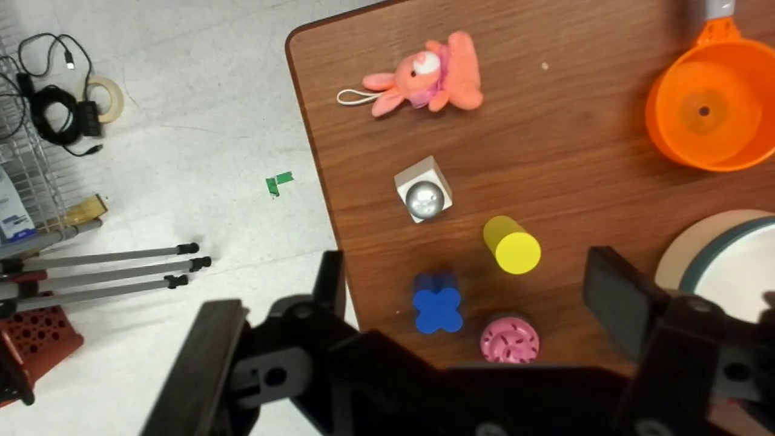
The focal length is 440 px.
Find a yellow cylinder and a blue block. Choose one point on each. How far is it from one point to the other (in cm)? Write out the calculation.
Yellow cylinder: pixel (515, 247), depth: about 30.3 cm
Blue block: pixel (437, 294), depth: about 34.2 cm
Offset across the image: about 6.2 cm
Depth offset = 34.2 - 30.3 = 3.9 cm
Total distance = sqrt(offset across the image^2 + depth offset^2) = sqrt(6.2^2 + 3.9^2) = 7.3 cm
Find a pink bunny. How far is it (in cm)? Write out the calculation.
Pixel: (434, 80)
Edge pixels: (382, 93), (478, 66)
Span in pixels = sqrt((478 - 382)^2 + (93 - 66)^2) = 100 px
Real span: about 7.4 cm
Distance = focal length * real span / span in pixels = 440 * 7.4 / 100 = 32.6 cm
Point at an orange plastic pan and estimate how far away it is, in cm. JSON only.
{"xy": [711, 97], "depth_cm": 32.6}
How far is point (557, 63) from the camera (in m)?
0.336
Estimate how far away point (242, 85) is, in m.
1.116
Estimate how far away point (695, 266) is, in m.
0.302
